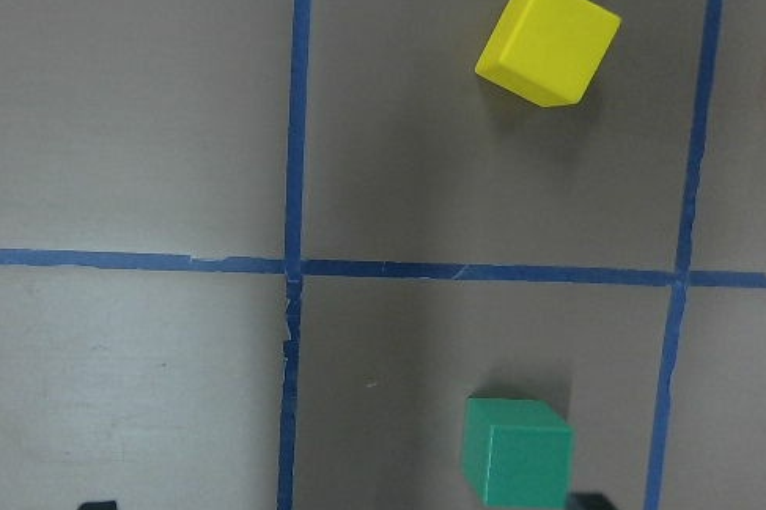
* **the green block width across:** 6.4cm
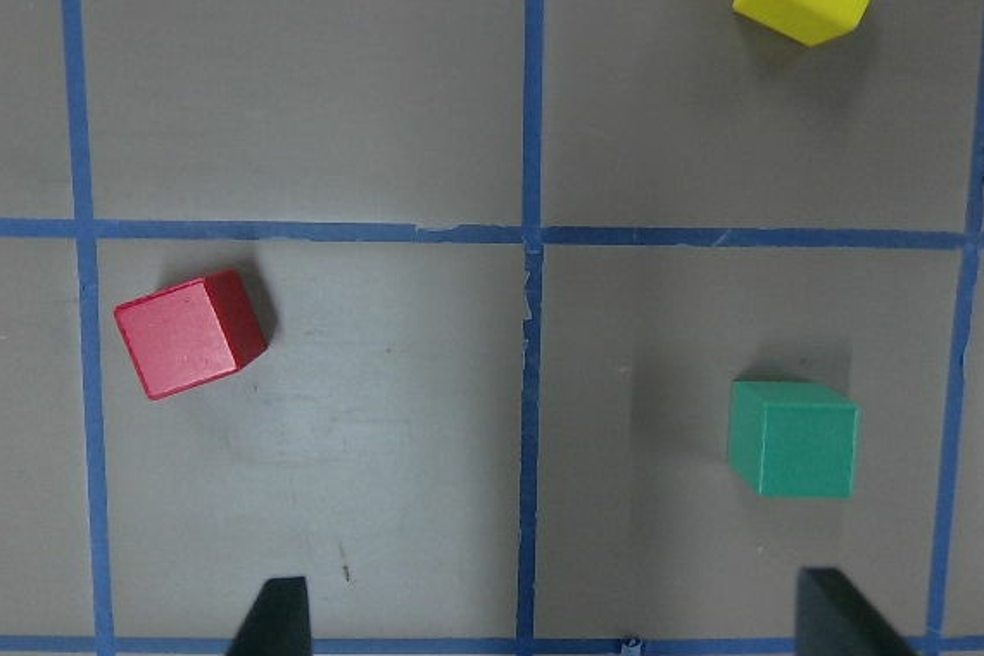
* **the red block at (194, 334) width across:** 6.2cm
